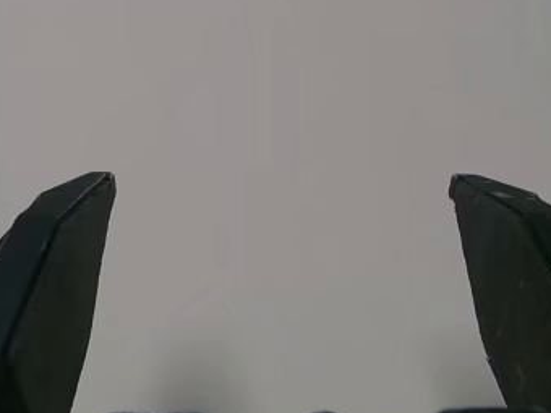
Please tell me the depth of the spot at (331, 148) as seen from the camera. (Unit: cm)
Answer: The camera is 21.3 cm from the spot at (331, 148).
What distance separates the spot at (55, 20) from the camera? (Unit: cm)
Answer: About 23.3 cm.
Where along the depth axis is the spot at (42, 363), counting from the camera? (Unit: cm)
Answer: 8.2 cm, roughly.
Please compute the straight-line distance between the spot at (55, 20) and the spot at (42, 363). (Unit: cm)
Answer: Close to 18.5 cm.
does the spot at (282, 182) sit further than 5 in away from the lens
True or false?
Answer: true
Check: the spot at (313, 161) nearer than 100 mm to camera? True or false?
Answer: false
